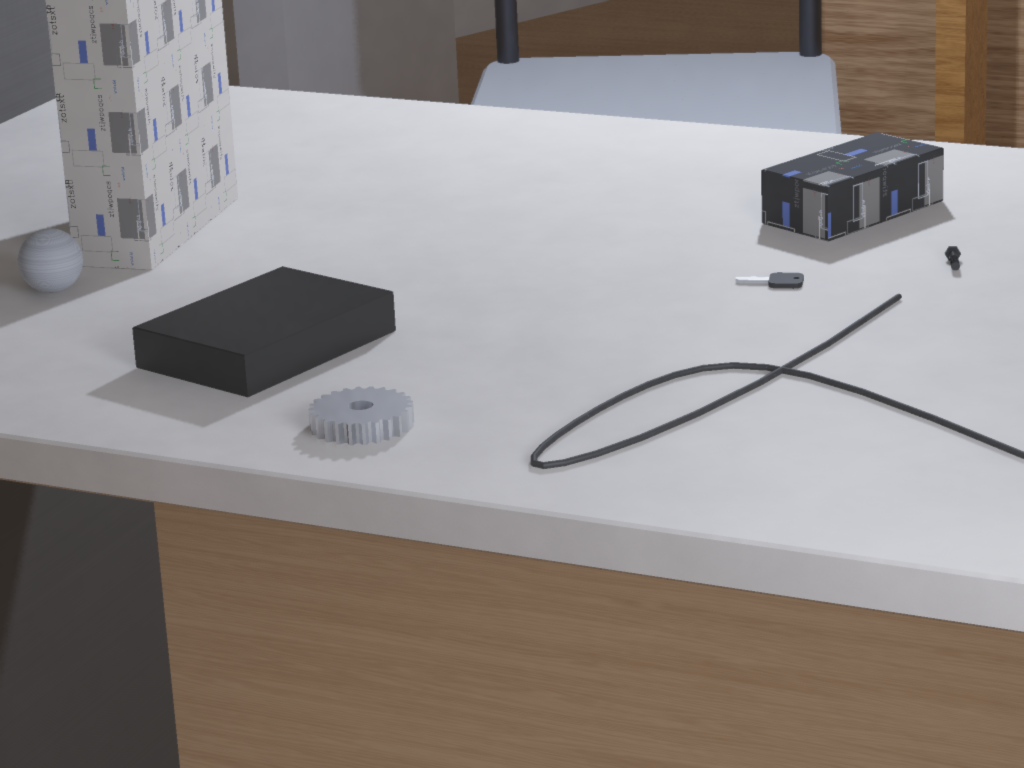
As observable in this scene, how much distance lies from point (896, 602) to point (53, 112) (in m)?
1.097

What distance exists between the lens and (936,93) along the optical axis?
11.118ft

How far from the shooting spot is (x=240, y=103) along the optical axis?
90.12 inches

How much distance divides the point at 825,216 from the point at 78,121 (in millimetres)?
506

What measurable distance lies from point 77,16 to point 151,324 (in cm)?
25.3

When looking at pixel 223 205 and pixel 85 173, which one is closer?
pixel 85 173

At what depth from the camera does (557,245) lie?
1905 millimetres

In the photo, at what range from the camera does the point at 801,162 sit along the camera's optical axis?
1.925 m

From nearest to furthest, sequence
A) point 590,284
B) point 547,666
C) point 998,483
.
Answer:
point 998,483
point 590,284
point 547,666

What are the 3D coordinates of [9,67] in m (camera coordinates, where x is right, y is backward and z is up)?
(-0.408, -2.266, 0.257)

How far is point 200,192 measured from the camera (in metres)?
1.970

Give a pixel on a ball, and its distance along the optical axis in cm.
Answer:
(50,260), 183.4 cm

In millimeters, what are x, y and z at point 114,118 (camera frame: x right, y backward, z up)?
(-265, -1860, 177)

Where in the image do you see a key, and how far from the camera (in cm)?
[777, 280], 180.6 cm

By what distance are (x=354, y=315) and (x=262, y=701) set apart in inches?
49.67

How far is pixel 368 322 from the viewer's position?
1.735m

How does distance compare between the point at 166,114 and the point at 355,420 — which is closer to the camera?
the point at 355,420

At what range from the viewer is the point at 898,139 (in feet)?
6.453

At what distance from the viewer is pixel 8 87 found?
2.267 meters
